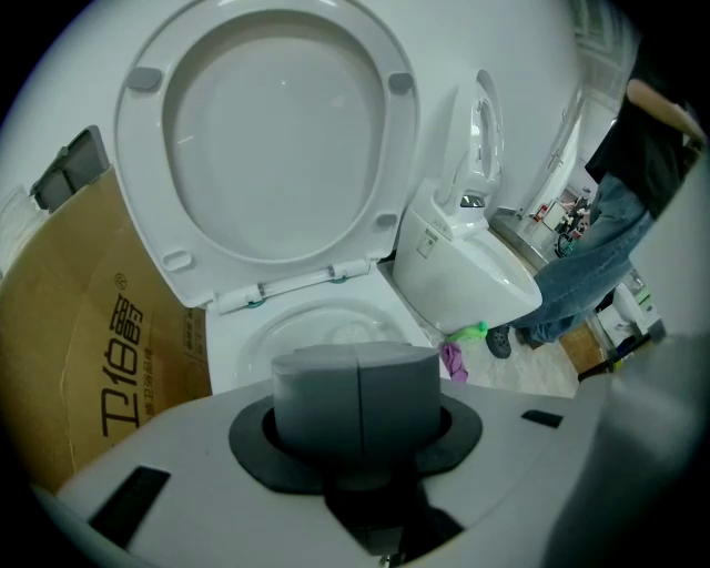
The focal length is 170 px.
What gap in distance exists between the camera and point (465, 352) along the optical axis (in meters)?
0.703

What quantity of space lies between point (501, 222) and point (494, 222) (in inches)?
3.01

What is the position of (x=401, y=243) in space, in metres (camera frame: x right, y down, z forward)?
(0.215, -0.202, 0.742)

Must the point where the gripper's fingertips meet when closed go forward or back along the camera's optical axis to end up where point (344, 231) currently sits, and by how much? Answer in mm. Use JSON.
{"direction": "forward", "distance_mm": 136}

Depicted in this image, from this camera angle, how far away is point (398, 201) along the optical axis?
24.4 cm

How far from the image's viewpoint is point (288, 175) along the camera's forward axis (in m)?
0.166

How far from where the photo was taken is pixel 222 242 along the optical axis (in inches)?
6.65

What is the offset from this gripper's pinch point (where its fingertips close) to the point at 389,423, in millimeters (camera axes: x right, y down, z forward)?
(7, 4, -52)

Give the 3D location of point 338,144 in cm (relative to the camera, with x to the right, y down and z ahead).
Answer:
(-1.8, -17.1, 16.5)

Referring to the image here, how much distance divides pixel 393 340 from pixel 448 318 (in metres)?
0.476

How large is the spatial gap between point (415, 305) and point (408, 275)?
6.38 inches

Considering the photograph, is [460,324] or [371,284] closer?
[371,284]

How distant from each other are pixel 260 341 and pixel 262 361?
0.139 feet

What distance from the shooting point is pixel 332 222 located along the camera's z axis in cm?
23.1

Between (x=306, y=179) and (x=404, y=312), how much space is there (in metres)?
0.273

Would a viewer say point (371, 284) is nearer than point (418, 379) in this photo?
No

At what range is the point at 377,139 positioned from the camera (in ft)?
0.560

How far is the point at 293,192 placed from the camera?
18.2 centimetres

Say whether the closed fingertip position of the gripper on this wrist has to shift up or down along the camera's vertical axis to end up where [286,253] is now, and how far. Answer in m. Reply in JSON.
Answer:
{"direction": "up", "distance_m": 0.102}

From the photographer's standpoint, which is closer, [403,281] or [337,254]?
[337,254]

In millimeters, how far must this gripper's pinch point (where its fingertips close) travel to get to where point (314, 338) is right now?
283

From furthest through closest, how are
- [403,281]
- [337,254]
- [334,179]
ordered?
[403,281]
[337,254]
[334,179]

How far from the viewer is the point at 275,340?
302 millimetres

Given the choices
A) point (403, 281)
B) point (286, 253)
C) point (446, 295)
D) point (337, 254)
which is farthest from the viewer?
point (403, 281)

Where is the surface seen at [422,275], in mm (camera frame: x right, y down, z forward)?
(283, -48, 670)

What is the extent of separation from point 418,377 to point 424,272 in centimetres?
65.2

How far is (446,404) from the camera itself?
6.5 cm
